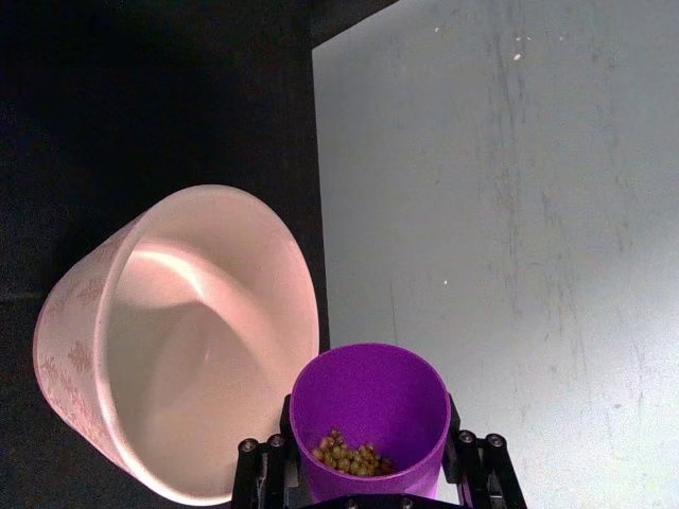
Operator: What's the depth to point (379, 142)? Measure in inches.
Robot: 27.8 inches
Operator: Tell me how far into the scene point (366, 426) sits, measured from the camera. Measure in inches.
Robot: 6.4 inches
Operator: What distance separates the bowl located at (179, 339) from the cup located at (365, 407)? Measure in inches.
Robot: 4.9 inches
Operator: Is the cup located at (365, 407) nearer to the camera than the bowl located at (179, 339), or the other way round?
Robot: the cup
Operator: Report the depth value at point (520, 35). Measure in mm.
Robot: 613 millimeters
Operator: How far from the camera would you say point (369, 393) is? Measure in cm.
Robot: 16.0 centimeters
